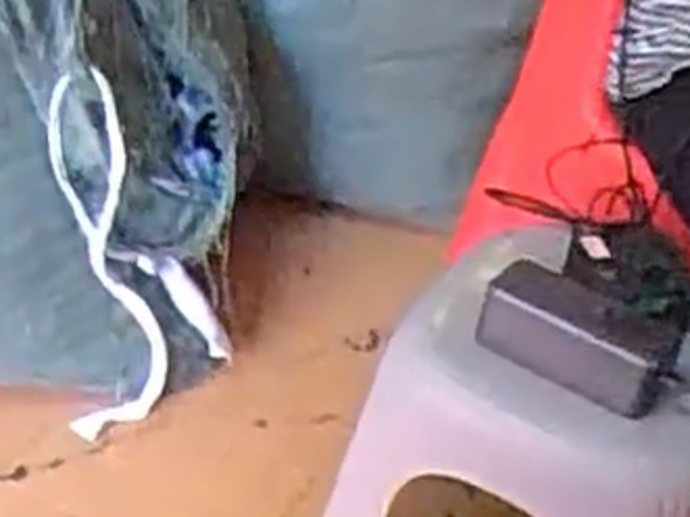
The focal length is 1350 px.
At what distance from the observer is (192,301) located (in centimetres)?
141.1

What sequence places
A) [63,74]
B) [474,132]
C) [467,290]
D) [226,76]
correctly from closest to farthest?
[467,290], [63,74], [226,76], [474,132]

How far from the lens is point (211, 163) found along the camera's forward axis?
55.48 inches

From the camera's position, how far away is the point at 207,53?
139.7 cm

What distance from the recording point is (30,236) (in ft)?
4.200

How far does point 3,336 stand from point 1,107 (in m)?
0.217

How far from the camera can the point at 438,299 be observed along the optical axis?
1.113 meters

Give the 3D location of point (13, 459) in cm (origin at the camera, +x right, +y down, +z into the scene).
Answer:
(-32.6, 19.7, 130.1)

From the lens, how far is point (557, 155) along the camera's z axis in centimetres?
129.9

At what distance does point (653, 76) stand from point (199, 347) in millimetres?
529

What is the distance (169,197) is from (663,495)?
648 mm

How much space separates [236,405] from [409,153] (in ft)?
1.453

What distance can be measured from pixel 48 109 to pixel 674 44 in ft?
1.867

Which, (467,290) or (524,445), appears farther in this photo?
(467,290)

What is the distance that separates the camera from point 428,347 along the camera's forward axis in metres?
1.062

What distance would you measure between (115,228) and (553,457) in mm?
582

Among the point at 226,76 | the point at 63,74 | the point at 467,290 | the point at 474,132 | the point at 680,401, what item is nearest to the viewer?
the point at 680,401

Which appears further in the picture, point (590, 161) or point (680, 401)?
point (590, 161)

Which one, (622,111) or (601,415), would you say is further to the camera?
(622,111)

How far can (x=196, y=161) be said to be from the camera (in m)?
1.407

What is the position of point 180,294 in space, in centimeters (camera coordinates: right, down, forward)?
(-17.0, 3.7, 139.0)

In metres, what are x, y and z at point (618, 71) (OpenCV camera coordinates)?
(0.250, -0.171, 1.286)

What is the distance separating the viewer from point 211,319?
1.431 meters
